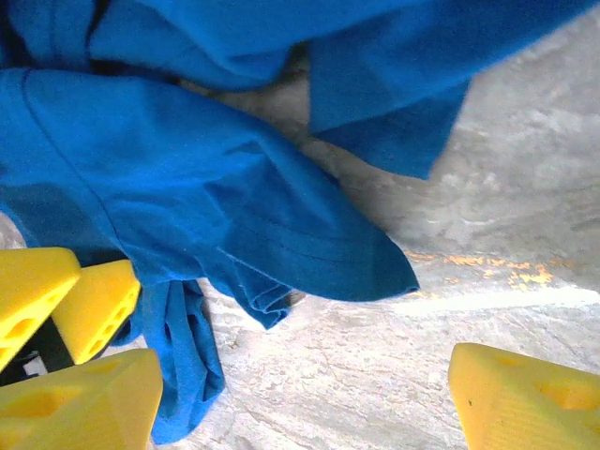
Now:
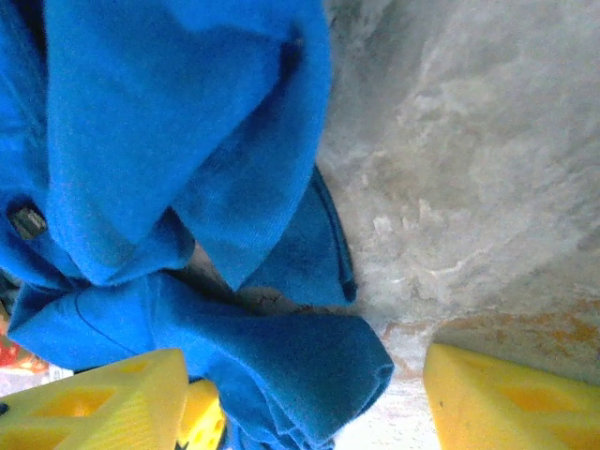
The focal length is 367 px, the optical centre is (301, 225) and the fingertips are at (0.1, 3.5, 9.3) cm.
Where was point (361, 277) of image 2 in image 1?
[402, 212]
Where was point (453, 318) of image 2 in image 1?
[460, 255]
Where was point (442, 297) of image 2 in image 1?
[462, 240]
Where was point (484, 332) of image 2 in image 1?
[477, 269]
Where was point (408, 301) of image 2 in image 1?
[431, 238]
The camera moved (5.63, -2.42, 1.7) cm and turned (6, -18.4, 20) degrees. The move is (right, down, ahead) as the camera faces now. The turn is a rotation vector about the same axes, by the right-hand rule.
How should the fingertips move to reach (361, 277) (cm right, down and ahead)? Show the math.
In image 1: (402, 212)
Lens distortion: small
Corrected for the turn = (402, 212) rotated by (-6, 18.4, -20) degrees = (537, 189)
Parallax in x = 537 - 361 = 176 px
Pixels from centre = 537 - 301 = 236 px
Depth = (focal length · move right - pixels from centre · move ahead) / parallax = (367 · 5.63 - 236 · 1.7) / 176 = (2066.21 - 401.2) / 176 = 1665.01 / 176 = 9.5 cm
Right of the camera = (x - centre x) · depth / focal length = (361 - 301) · 9.5 / 367 = 1.6 cm
Down from the camera = (y - centre y) · depth / focal length = (277 - 225) · 9.5 / 367 = 1.3 cm
Offset = (right, down, depth) - fingertips = (1.6, 1.3, 9.5) - (0.1, 3.5, 9.3) = (1.5, -2.2, 0.2) cm
If I closed now, would that point be between the fingertips? no
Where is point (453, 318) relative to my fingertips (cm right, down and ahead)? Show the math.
In image 1: (460, 255)
Lens distortion: small
Corrected for the turn = (460, 255) rotated by (-6, 18.4, -20) degrees = (637, 211)
Parallax in x = 637 - 453 = 184 px
Pixels from centre = 637 - 301 = 336 px
Depth = (focal length · move right - pixels from centre · move ahead) / parallax = (367 · 5.63 - 336 · 1.7) / 184 = (2066.21 - 571.2) / 184 = 1495.01 / 184 = 8.1 cm
Right of the camera = (x - centre x) · depth / focal length = (453 - 301) · 8.1 / 367 = 3.4 cm
Down from the camera = (y - centre y) · depth / focal length = (318 - 225) · 8.1 / 367 = 2.1 cm
Offset = (right, down, depth) - fingertips = (3.4, 2.1, 8.1) - (0.1, 3.5, 9.3) = (3.3, -1.4, -1.2) cm
If I closed now, would that point be between the fingertips? maybe
